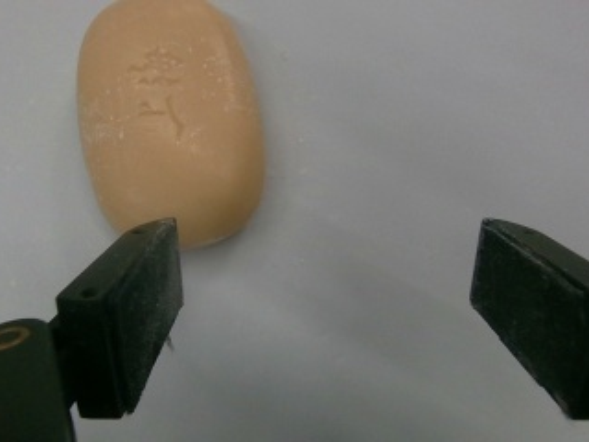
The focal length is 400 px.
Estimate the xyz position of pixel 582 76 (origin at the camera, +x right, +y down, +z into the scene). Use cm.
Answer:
(11.3, -5.7, 15.5)

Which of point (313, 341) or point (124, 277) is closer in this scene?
point (124, 277)

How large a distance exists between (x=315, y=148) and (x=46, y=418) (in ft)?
0.384

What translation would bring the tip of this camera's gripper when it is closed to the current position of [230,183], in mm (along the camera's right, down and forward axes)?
(-29, -18, 10)

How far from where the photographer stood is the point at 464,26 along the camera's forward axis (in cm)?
15.8

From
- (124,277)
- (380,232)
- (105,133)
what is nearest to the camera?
(124,277)

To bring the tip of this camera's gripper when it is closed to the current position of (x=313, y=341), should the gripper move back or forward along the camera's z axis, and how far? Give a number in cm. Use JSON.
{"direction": "forward", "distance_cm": 2.3}

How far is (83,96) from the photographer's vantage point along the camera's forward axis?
12.5cm

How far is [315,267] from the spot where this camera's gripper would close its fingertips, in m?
0.029

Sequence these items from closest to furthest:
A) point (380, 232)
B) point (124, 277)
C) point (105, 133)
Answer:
point (124, 277) < point (105, 133) < point (380, 232)

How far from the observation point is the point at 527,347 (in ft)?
0.256

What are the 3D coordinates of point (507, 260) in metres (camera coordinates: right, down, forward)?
(0.044, 0.008, 0.083)

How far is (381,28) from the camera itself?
0.515 ft

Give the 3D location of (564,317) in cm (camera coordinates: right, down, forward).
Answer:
(4.6, 1.7, 6.8)

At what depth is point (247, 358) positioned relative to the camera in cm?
13.3

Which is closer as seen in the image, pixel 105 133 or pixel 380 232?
pixel 105 133

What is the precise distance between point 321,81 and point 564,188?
99 millimetres

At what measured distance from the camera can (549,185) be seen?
0.482 ft

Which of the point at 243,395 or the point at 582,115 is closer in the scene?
the point at 243,395

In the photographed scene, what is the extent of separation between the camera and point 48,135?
146 millimetres

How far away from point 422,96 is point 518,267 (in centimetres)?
9.2

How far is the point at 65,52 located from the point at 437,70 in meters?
0.143

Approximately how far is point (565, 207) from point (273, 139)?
11.0 centimetres

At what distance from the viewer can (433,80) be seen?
153mm

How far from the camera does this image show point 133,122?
120 millimetres

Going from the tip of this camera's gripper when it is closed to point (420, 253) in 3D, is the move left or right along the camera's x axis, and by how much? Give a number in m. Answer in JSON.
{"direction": "right", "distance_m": 0.035}

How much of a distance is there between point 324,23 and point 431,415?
0.487ft
